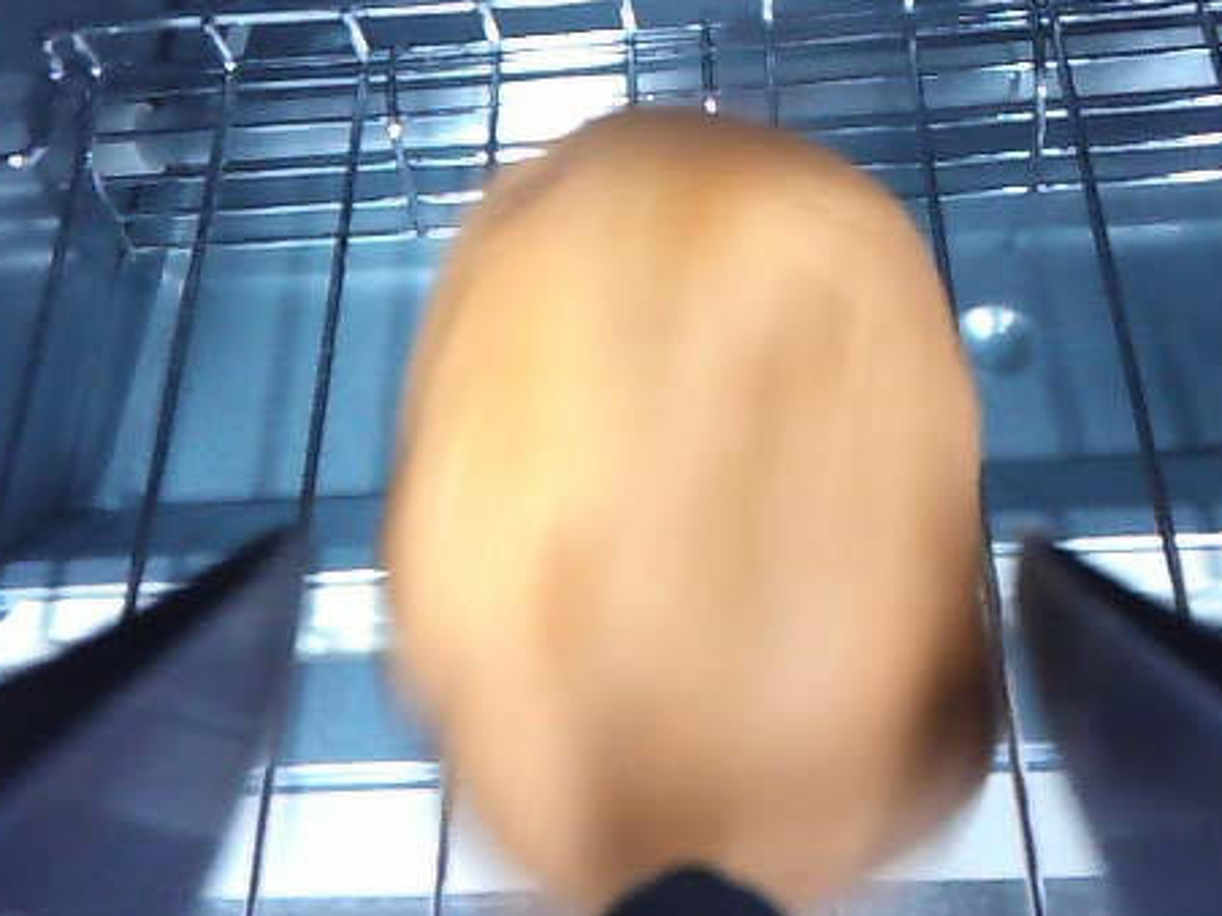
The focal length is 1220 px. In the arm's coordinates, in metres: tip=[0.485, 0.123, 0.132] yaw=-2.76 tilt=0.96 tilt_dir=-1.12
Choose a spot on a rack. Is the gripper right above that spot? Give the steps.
Rack: pixel (1198, 79)
Where the gripper would land: (676, 554)
Gap right in the picture ≈ 0.101 m
Gap up in the picture ≈ 0.128 m
Picture right, in the arm's axes = (cos(yaw), sin(yaw)) = (cos(-2.76), sin(-2.76)) = (-0.928, -0.372)
Picture up, in the arm's axes = (-sin(yaw), cos(yaw)) = (0.372, -0.928)
Move = gap right · picture right + gap up · picture up = 0.101 · (-0.928, -0.372) + 0.128 · (0.372, -0.928) = (-0.046, -0.156) m
Target = tip + move = (0.485, 0.123) + (-0.046, -0.156) = (0.439, -0.033) m
Distance to move = √((-0.046)² + (-0.156)²) = 0.163 m
Lined up (within 0.02 m)? 0.163 ≥ 0.02, so no
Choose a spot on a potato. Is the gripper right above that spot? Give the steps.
Potato: pixel (697, 516)
Where the gripper would land: (676, 554)
Gap right in the picture ≈ 0.006 m
Gap up in the picture ≈ -0.020 m, after correcting for the viewing angle (in raw pixels, the point is above the landing spot)
Picture right, in the arm's axes = (cos(yaw), sin(yaw)) = (cos(-2.76), sin(-2.76)) = (-0.928, -0.372)
Picture up, in the arm's axes = (-sin(yaw), cos(yaw)) = (0.372, -0.928)
Move = gap right · picture right + gap up · picture up = 0.006 · (-0.928, -0.372) + (-0.020) · (0.372, -0.928) = (-0.013, 0.016) m
Target = tip + move = (0.485, 0.123) + (-0.013, 0.016) = (0.472, 0.139) m
Distance to move = √((-0.013)² + 0.016²) = 0.021 m
Lined up (within 0.02 m)? 0.021 ≥ 0.02, so no
